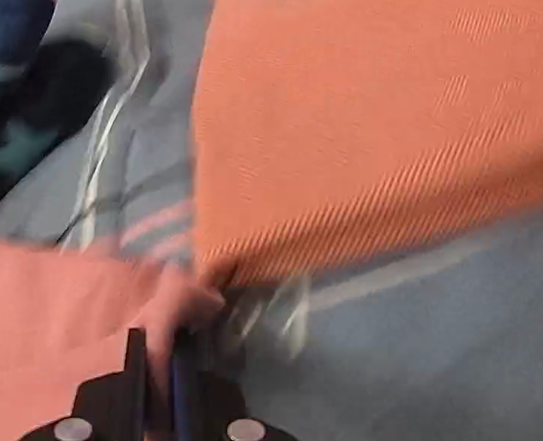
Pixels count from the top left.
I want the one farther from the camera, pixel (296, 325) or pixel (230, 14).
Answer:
pixel (230, 14)
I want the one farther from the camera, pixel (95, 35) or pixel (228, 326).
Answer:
pixel (95, 35)
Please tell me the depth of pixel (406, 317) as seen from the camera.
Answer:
about 4.7 inches
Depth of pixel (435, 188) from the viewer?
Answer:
about 4.7 inches
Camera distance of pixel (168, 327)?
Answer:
about 4.7 inches
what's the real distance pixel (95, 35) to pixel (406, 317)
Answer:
about 11.4 inches
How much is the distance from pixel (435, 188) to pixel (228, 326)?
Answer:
about 2.8 inches
